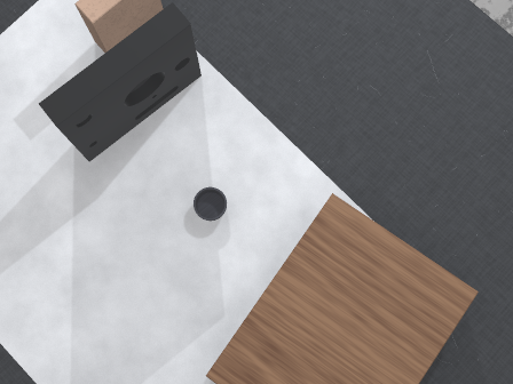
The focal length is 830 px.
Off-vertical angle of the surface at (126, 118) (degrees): 0 degrees
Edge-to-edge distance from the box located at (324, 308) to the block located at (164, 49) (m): 0.171 m
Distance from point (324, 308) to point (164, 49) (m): 0.251 m
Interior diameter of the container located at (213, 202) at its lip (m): 0.027 m
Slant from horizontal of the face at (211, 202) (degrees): 0 degrees
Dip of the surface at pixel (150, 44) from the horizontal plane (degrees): 1 degree
